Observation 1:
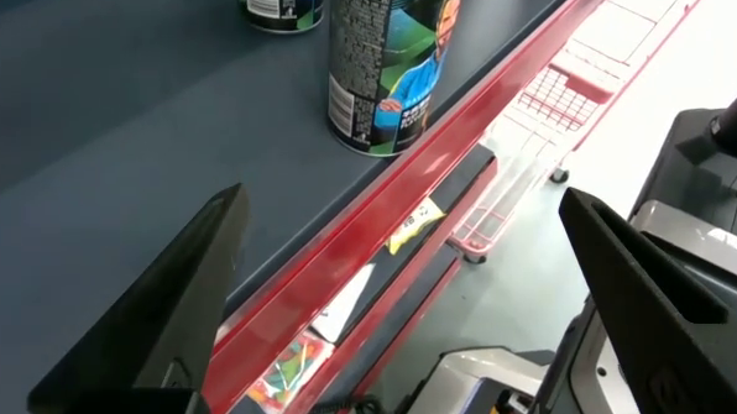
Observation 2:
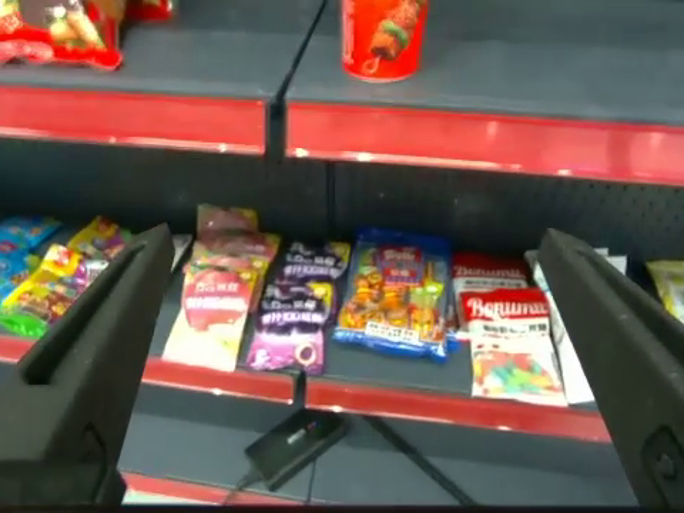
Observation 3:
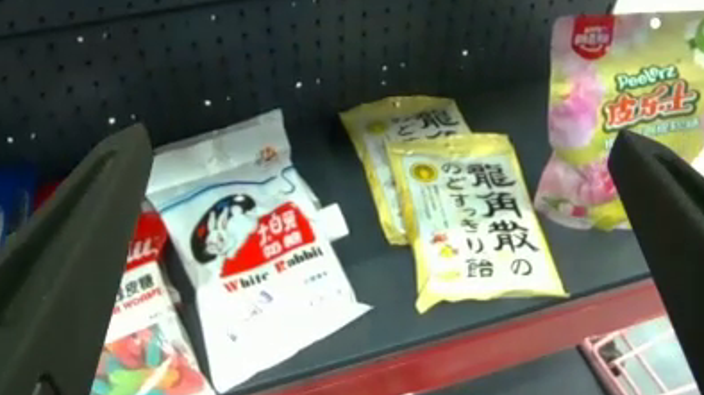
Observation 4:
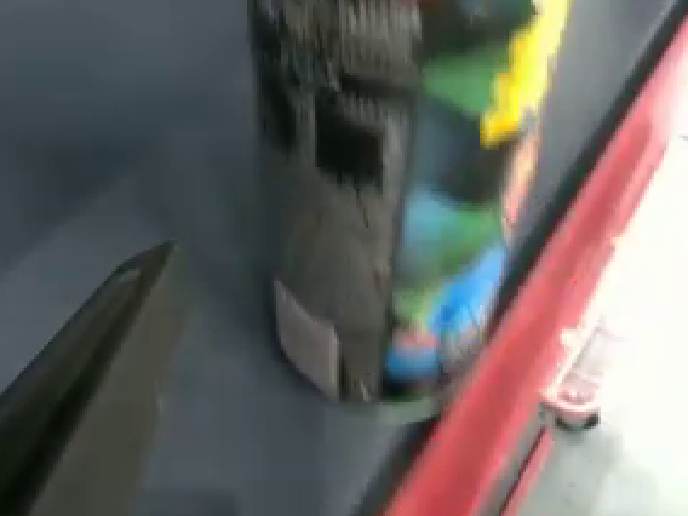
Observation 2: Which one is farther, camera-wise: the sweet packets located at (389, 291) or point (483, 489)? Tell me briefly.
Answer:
It would be point (483, 489).
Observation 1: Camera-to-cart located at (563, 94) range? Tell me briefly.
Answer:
It's about 0.721 m away.
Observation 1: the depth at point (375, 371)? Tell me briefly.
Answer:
I'd estimate 0.986 m.
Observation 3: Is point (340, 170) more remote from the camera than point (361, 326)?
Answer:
Yep.
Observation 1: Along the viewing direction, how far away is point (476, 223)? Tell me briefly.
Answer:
It's 1.209 m away.
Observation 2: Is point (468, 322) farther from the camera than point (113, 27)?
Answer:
Yep.
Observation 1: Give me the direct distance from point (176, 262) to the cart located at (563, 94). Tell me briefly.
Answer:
It comes to 0.771 m.
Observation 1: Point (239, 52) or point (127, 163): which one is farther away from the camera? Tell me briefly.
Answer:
I'd go with point (239, 52).
